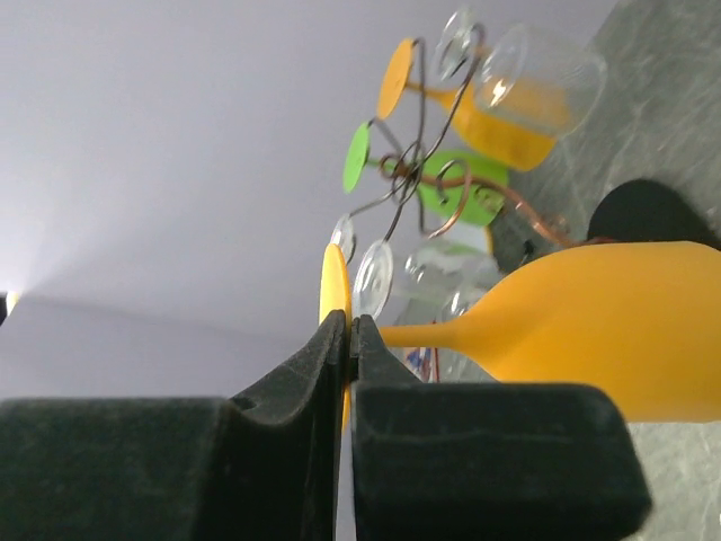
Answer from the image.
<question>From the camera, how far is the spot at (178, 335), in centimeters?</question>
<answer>Somewhere near 107.8 centimeters.</answer>
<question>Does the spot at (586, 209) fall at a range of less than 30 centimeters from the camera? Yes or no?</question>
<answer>No.</answer>
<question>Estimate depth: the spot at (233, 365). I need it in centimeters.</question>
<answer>About 108.4 centimeters from the camera.</answer>
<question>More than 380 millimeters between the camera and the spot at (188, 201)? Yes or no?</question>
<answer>Yes.</answer>
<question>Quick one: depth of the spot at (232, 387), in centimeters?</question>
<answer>Close to 104.4 centimeters.</answer>
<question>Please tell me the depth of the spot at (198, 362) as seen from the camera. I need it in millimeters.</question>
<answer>The depth is 1052 millimeters.</answer>
